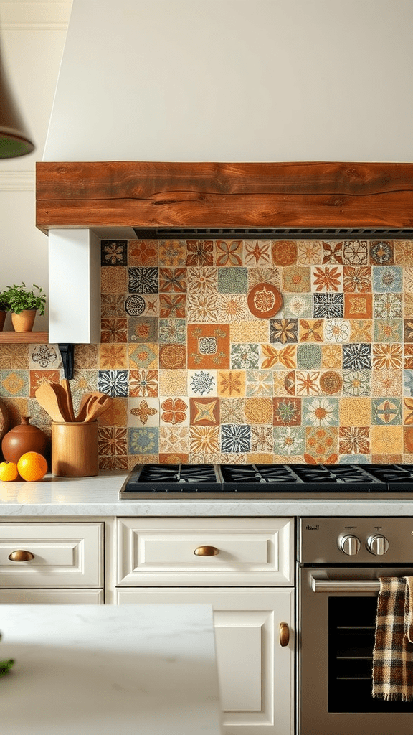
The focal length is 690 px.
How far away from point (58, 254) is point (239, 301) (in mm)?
734

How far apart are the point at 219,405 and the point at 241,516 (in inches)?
26.9

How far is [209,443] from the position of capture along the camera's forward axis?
108 inches

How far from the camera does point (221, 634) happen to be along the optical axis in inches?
82.7

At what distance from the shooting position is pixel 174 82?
92.8 inches

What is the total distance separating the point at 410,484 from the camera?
2193 mm

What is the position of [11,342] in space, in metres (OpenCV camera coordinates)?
(-0.74, -0.09, 2.60)

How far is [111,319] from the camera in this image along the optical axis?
2.74 m

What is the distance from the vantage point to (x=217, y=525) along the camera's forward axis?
7.01ft

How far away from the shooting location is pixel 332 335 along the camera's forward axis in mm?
2734

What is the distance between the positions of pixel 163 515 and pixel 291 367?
2.93 feet

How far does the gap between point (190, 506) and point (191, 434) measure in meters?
0.65

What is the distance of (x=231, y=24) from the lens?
7.77 ft

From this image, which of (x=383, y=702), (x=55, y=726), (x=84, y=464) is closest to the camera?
(x=55, y=726)

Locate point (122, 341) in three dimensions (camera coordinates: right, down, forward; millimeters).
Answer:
(-335, -104, 2738)

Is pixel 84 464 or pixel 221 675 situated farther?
pixel 84 464

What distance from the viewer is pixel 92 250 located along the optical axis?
100 inches

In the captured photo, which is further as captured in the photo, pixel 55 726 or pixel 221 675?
pixel 221 675

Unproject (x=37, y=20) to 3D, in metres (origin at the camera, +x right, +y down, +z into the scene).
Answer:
(-0.67, -1.38, 2.75)

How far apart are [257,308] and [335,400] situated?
482 mm

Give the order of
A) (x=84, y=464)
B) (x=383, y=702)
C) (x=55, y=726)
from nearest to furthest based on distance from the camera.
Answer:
(x=55, y=726), (x=383, y=702), (x=84, y=464)

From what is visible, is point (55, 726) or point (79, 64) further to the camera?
point (79, 64)

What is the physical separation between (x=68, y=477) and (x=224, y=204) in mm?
1136
